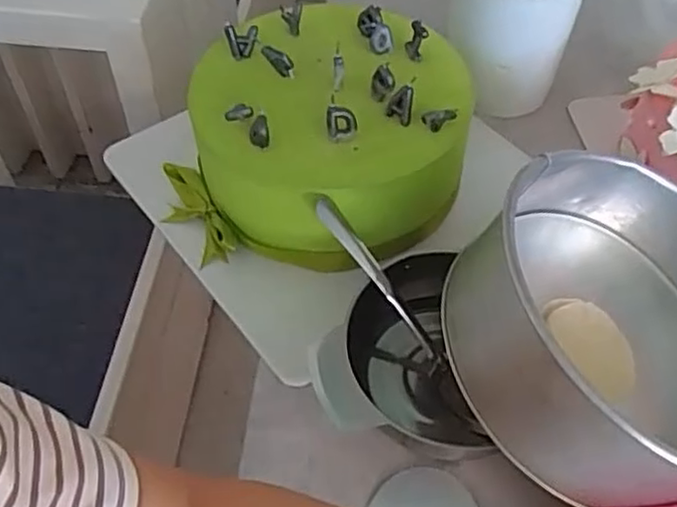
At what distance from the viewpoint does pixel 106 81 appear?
3.002 ft

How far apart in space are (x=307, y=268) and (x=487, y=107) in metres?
0.222

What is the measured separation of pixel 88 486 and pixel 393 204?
23.6 centimetres

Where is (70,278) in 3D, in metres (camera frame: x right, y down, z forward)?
(-0.273, 0.024, 0.705)

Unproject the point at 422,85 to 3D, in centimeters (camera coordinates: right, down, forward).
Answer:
(6.0, -12.1, 47.2)

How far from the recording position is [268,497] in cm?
30.7

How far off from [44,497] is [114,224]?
49.6 centimetres

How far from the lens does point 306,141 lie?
17.07 inches

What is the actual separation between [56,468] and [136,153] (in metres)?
0.312

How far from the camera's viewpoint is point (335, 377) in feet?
1.228

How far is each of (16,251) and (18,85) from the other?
1.400 feet

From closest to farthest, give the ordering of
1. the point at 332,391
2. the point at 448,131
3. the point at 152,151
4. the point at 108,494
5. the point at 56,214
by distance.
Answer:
1. the point at 108,494
2. the point at 332,391
3. the point at 448,131
4. the point at 152,151
5. the point at 56,214

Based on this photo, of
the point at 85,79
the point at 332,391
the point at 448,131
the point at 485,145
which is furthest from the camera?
the point at 85,79

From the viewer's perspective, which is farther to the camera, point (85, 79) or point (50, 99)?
point (50, 99)

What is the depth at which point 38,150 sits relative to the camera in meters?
1.152

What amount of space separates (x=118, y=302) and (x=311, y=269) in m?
0.301

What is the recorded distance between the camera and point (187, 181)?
50.1 cm

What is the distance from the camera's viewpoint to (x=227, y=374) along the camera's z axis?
0.928 metres

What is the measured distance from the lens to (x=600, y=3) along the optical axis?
0.680m

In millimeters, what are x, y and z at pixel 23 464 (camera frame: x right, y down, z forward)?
(-116, 77, 260)

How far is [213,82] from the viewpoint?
1.538 feet

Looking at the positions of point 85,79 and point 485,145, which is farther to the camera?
point 85,79

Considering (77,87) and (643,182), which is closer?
(643,182)
